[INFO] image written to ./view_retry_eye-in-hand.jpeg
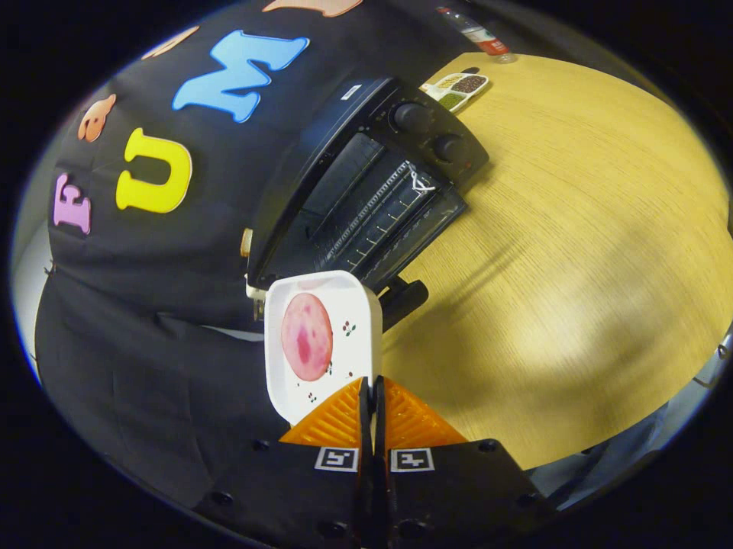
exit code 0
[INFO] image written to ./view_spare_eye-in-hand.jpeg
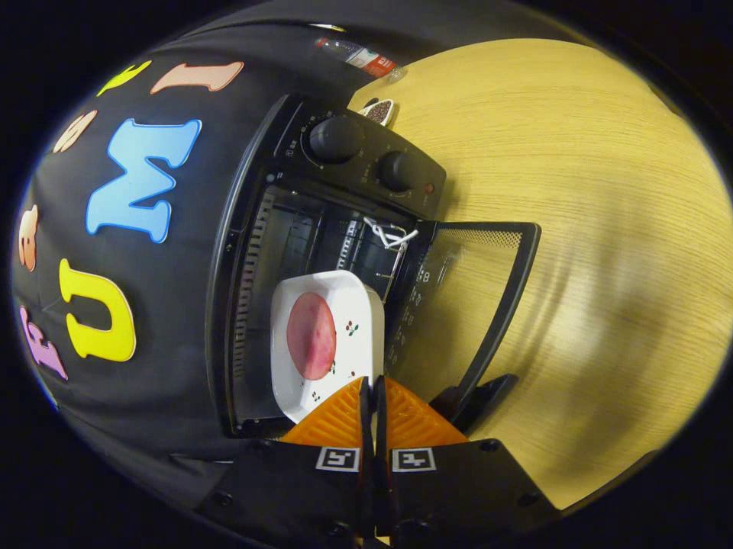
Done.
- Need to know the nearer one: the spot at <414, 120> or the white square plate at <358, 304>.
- the white square plate at <358, 304>
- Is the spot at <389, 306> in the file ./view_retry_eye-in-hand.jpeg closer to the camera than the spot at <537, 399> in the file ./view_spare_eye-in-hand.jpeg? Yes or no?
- no
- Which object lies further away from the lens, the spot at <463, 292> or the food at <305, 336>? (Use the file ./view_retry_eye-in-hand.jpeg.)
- the spot at <463, 292>
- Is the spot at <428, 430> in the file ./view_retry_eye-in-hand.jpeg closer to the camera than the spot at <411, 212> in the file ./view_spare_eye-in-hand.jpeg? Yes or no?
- yes
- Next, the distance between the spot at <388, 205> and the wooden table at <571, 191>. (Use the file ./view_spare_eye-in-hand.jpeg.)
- approximately 14.8 centimetres
